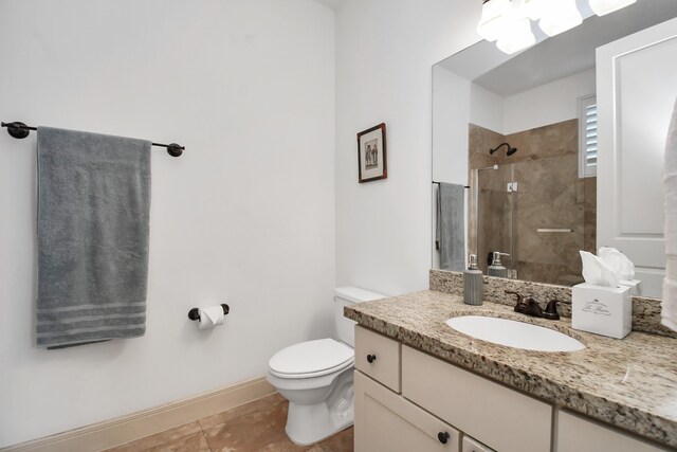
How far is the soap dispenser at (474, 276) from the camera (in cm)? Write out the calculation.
Opposite edges: (473, 253), (473, 305)
Physical span: about 20.9 cm
Span in the image = 305 - 253 = 52 px
Focal length: about 290 px
Distance = focal length * physical span / span in the image = 290 * 20.9 / 52 = 116.6 cm
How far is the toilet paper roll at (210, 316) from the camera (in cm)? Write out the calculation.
Opposite edges: (199, 315), (225, 315)
Physical span: about 14.8 cm
Span in the image = 225 - 199 = 26 px
Distance = focal length * physical span / span in the image = 290 * 14.8 / 26 = 165.1 cm
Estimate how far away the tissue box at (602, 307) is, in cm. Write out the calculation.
Opposite edges: (571, 311), (632, 311)
Physical span: about 17.2 cm
Span in the image = 632 - 571 = 61 px
Distance = focal length * physical span / span in the image = 290 * 17.2 / 61 = 81.8 cm
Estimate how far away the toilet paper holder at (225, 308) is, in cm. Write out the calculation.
Opposite edges: (187, 315), (229, 309)
Physical span: about 23.9 cm
Span in the image = sqrt((229 - 187)^2 + (315 - 309)^2) = 42 px
Distance = focal length * physical span / span in the image = 290 * 23.9 / 42 = 165.0 cm
